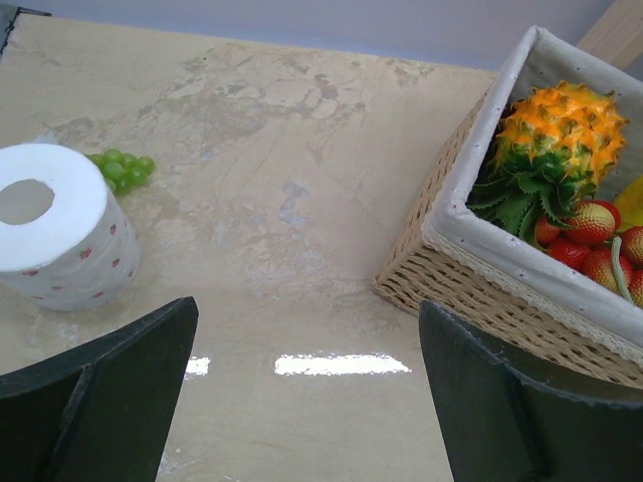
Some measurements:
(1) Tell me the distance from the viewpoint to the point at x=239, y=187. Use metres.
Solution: roughly 0.452 m
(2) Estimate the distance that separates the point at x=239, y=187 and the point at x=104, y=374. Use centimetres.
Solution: roughly 38.2 cm
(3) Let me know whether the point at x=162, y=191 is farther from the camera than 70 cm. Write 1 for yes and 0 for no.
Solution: 0
